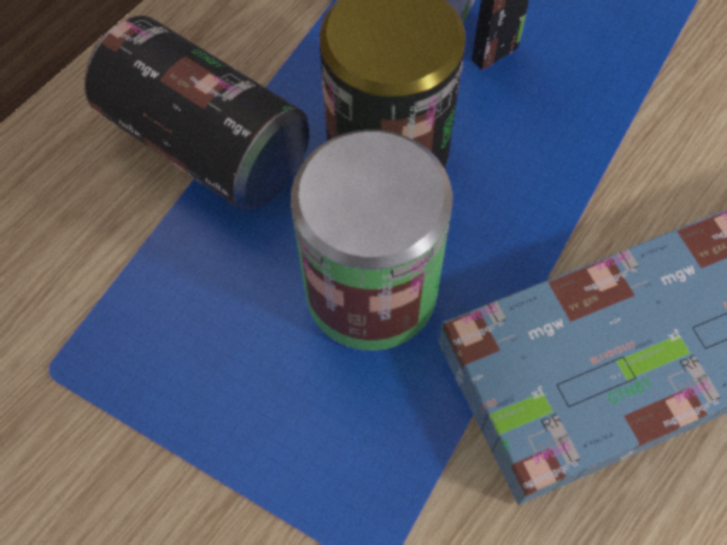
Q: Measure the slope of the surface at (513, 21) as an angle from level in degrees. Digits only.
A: 90
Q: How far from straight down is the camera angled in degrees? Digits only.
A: 26
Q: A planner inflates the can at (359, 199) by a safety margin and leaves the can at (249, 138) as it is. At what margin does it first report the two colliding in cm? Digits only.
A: 4.4
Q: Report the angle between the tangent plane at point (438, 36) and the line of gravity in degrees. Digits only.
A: 90
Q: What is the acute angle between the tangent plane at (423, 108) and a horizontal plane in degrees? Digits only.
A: 90
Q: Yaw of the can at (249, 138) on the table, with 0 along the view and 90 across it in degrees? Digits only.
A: 53
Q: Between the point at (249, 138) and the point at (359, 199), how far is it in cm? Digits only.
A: 9.9
